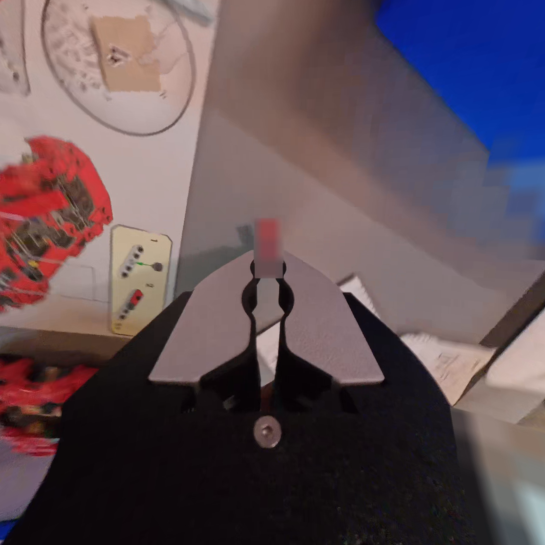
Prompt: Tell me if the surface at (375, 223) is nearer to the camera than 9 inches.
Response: Yep

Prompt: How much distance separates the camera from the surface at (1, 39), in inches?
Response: 3.5

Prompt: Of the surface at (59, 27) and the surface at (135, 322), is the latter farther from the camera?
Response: Yep

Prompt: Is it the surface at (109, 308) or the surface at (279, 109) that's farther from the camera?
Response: surface at (109, 308)

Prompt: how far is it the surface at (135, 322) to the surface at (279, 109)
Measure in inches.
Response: 6.2

